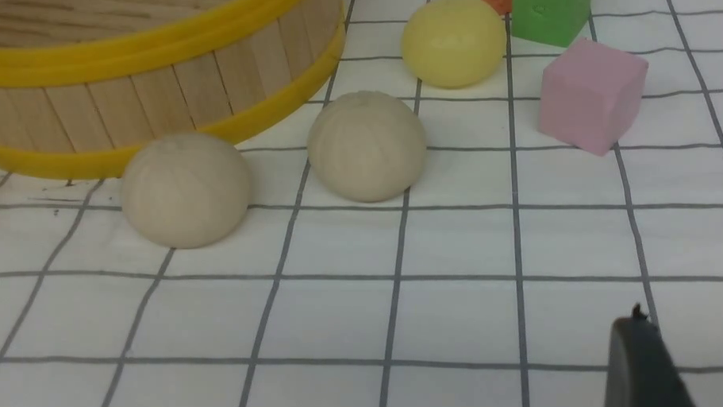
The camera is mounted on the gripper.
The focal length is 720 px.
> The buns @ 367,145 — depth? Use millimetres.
302 mm.
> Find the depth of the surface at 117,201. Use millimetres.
341 mm.
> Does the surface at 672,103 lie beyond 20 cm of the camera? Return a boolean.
True
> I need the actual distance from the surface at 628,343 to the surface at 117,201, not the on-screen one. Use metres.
0.285 m.
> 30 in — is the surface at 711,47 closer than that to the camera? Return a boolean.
True
